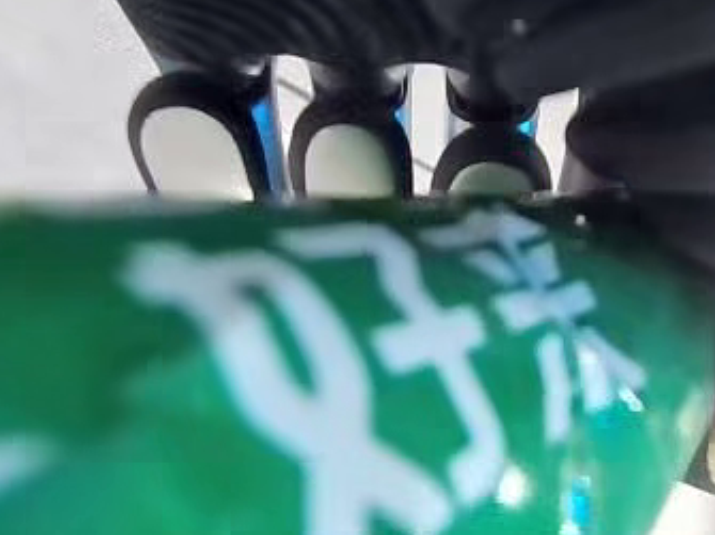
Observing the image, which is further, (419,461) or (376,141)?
(376,141)

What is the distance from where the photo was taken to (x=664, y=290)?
0.219ft

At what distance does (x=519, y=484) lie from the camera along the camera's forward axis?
2.27 inches

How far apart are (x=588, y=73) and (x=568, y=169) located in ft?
0.047

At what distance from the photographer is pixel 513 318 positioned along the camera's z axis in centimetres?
5.8

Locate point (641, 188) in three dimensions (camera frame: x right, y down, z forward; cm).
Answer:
(2.9, -0.8, 6.3)

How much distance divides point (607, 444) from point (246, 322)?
0.126 ft

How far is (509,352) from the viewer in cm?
5.7

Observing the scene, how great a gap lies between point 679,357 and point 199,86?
0.069m

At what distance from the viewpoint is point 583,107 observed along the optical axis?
0.068 m

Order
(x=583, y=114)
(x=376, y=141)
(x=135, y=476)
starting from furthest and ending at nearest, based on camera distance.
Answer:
1. (x=376, y=141)
2. (x=583, y=114)
3. (x=135, y=476)

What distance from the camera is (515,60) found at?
0.068 meters

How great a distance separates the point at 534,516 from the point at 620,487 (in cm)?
1.3

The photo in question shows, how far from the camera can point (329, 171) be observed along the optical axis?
0.345 ft

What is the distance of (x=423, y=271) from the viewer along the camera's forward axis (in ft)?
0.197

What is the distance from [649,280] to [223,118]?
59mm

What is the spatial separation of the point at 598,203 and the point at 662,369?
0.020m

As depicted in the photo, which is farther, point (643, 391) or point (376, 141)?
point (376, 141)

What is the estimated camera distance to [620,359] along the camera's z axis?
0.063 metres

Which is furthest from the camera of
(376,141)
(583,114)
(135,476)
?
(376,141)

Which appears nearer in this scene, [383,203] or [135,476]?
[135,476]

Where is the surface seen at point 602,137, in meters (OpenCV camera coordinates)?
(0.025, -0.013, 0.063)

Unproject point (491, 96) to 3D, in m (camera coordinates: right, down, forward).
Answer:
(0.020, -0.025, 0.097)
